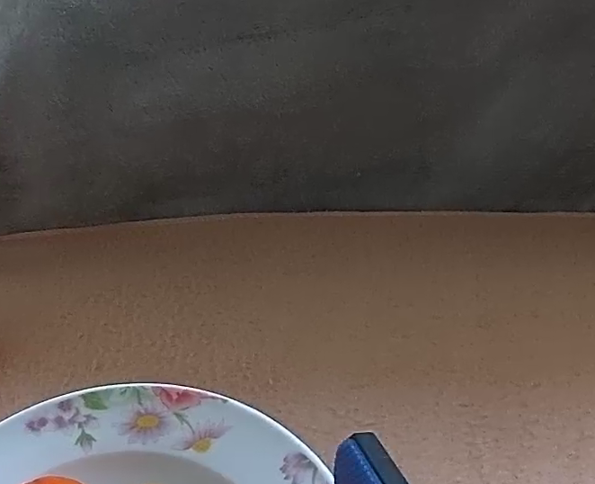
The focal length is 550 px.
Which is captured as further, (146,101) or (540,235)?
(540,235)

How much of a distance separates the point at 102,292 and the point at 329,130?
0.154 m

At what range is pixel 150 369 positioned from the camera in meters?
0.257

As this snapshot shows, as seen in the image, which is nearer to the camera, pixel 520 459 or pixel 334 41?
pixel 520 459

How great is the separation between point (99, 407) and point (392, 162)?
0.194 m

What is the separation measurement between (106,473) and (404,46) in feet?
0.762

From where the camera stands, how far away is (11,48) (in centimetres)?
24.5

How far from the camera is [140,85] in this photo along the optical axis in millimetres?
263

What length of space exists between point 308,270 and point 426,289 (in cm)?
6.3

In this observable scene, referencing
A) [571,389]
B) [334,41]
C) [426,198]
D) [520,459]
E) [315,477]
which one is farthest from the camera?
[426,198]

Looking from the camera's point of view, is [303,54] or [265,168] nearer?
[303,54]

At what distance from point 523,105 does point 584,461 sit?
0.171m

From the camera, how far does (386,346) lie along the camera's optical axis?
25.6cm

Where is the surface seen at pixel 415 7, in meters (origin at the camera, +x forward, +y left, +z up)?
(0.241, -0.060, 0.108)

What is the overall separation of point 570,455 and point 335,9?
0.717ft

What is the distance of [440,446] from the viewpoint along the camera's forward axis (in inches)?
8.42

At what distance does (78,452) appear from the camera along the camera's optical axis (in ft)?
0.660

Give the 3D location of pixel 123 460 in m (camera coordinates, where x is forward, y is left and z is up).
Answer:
(0.201, 0.067, -0.087)

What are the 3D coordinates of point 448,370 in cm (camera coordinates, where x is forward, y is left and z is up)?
(24.3, -7.1, -5.6)

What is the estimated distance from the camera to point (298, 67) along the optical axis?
0.261 metres

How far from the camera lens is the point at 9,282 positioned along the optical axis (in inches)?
12.26

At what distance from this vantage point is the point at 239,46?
0.254 meters

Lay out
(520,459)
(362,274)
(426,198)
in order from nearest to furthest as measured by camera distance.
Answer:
(520,459) → (362,274) → (426,198)
